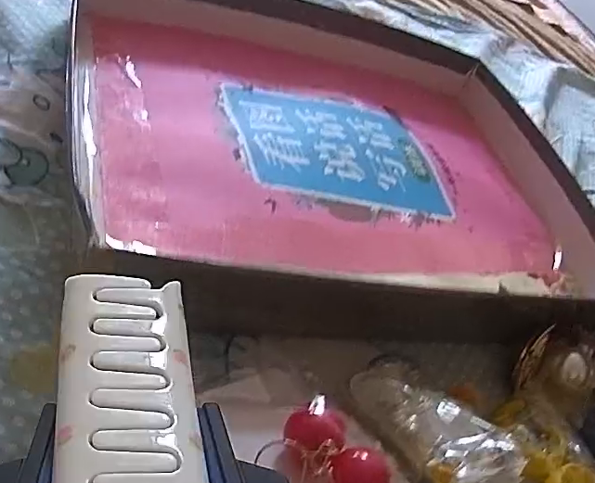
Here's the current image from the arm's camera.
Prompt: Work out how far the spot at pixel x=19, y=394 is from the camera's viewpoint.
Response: 14.4 cm

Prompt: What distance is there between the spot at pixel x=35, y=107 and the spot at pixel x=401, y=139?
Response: 20.7 cm

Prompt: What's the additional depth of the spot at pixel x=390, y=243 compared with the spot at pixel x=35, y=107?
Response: 3.9 cm

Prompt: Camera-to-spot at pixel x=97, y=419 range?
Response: 8.9 cm

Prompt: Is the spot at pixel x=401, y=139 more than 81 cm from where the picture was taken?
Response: no

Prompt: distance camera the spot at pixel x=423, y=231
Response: 28.7 cm

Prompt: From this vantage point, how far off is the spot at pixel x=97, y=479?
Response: 7.8 cm

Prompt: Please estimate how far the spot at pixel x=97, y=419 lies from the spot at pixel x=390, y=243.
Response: 19.7 cm

